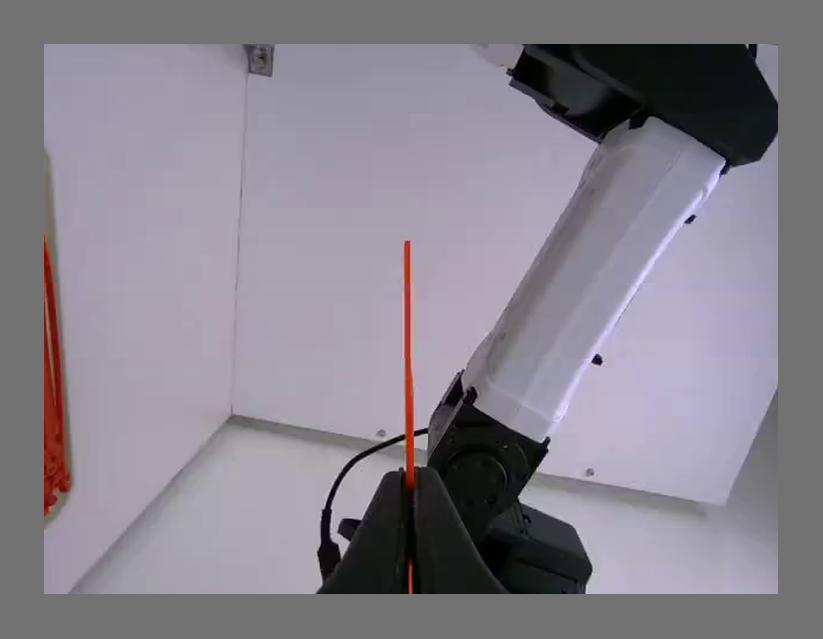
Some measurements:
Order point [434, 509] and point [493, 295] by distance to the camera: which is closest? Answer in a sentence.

Looking at point [434, 509] and point [493, 295], the camera sits closer to point [434, 509].

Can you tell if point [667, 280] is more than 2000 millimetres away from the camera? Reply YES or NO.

NO

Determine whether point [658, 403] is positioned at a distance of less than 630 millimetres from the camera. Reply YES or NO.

NO

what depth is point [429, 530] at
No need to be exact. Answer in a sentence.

In this image, the depth of point [429, 530] is roughly 67 millimetres.

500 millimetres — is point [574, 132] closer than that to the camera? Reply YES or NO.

NO

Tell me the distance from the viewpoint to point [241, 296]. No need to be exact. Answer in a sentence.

From the viewpoint of this photo, point [241, 296] is 835 millimetres away.

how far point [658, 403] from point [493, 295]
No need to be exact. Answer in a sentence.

Going straight from point [658, 403] to point [493, 295] covers 373 millimetres.

